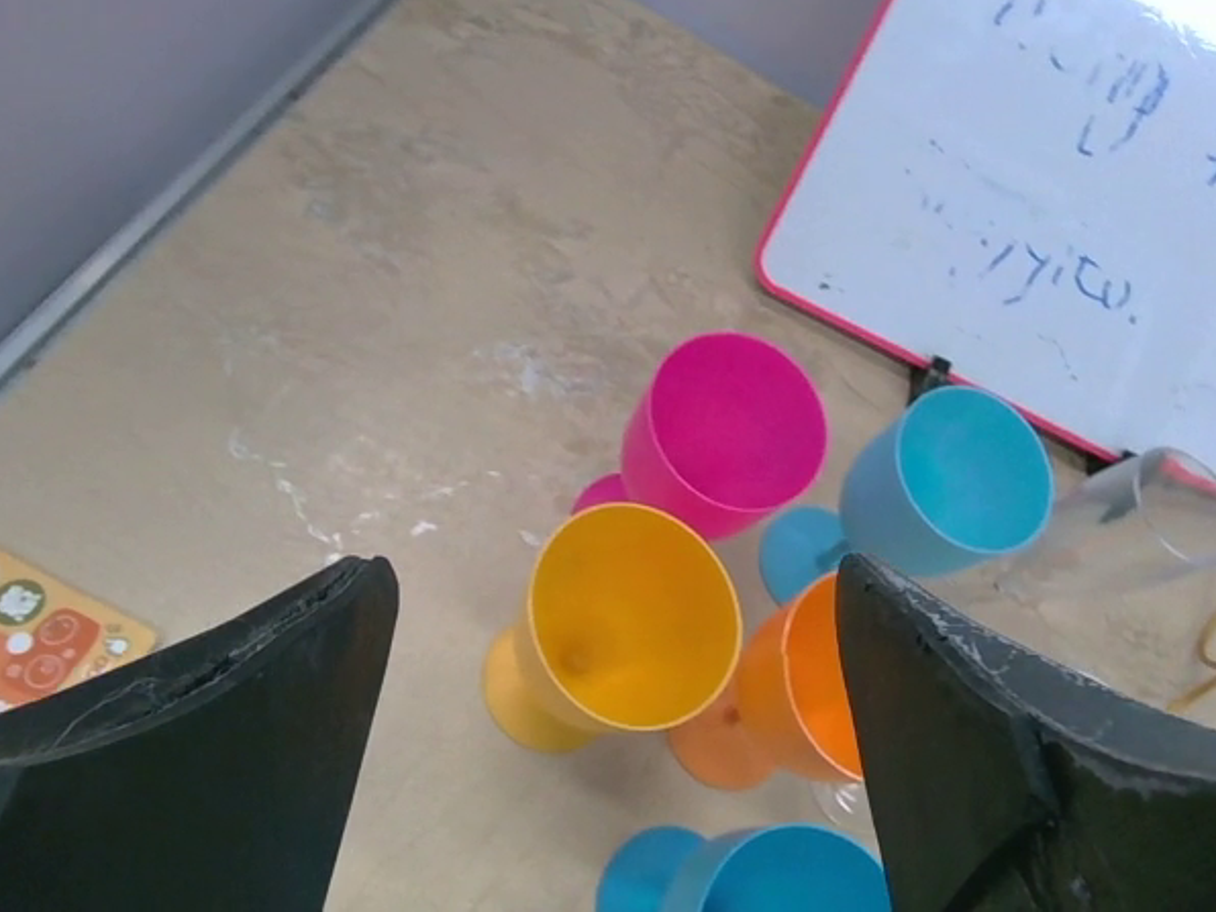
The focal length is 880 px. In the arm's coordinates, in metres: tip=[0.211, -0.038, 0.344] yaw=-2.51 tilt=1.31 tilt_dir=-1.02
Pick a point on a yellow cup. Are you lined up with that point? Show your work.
Yellow cup: at (611, 662)
Where the gripper would land, going straight down: (443, 771)
Gap right in the picture ≈ 0.067 m
Gap up in the picture ≈ 0.044 m
Picture right, in the arm's axes = (cos(yaw), sin(yaw)) = (cos(-2.51), sin(-2.51)) = (-0.807, -0.590)
Picture up, in the arm's axes = (-sin(yaw), cos(yaw)) = (0.590, -0.807)
Move = gap right · picture right + gap up · picture up = 0.067 · (-0.807, -0.590) + 0.044 · (0.590, -0.807) = (-0.028, -0.075) m
Goal = tip + move = (0.211, -0.038) + (-0.028, -0.075) = (0.183, -0.113) m
Length of the move = √((-0.028)² + (-0.075)²) = 0.080 m
Lined up (within 0.02 m)? 0.080 ≥ 0.02, so no
